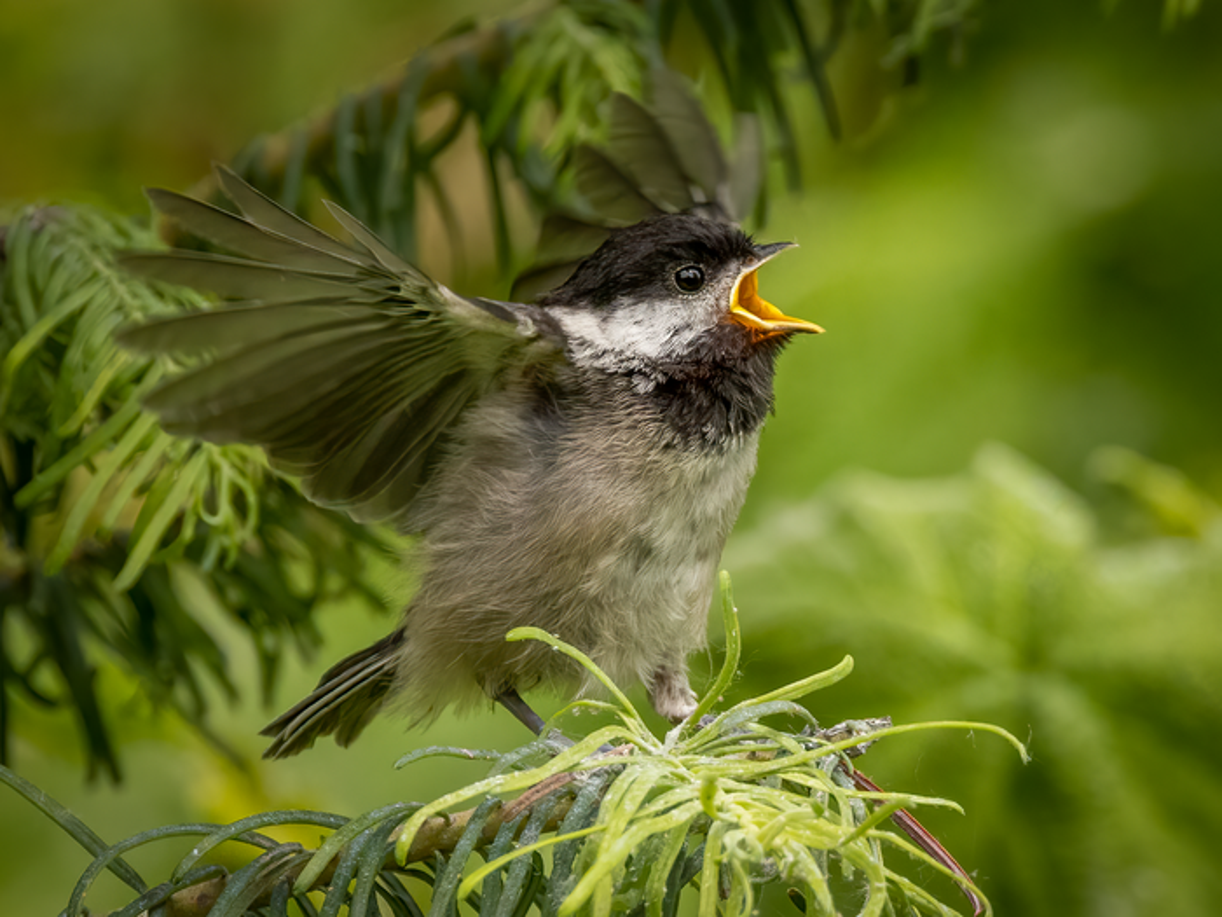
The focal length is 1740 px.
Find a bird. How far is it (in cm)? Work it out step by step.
Position in the image: (503, 418)
Opposite edges: (168, 428), (770, 407)
Apparent span = √((770 − 168)² + (428 − 407)²) = 602 px
Physical span ≈ 6.8 cm
Depth = focal length × physical span ÷ apparent span = 1740 × 6.8 ÷ 602 = 19.7 cm
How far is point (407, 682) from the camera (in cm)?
20.2
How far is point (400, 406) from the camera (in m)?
0.192
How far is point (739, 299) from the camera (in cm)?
20.9
